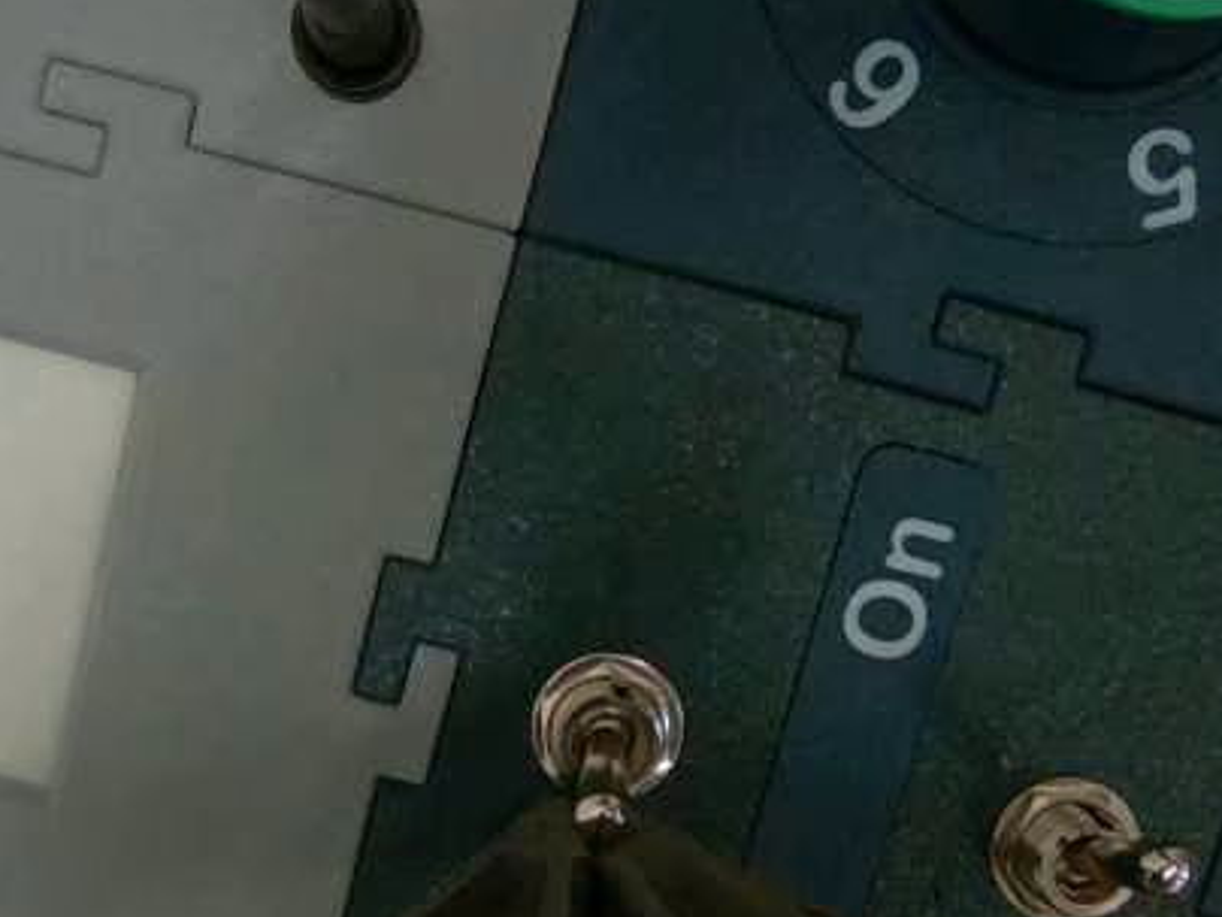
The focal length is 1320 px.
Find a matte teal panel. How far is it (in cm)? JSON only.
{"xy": [787, 370], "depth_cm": 14.1}
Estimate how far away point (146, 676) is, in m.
0.15
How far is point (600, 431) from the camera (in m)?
0.14
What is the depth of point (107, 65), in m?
0.14
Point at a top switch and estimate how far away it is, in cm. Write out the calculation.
Position in the image: (612, 736)
Edge pixels: (550, 782), (663, 677)
Span in the image = sqrt((663 - 550)^2 + (782 - 677)^2) = 154 px
Real span: about 1.7 cm
Distance = focal length * real span / span in the image = 1320 * 1.7 / 154 = 14.6 cm
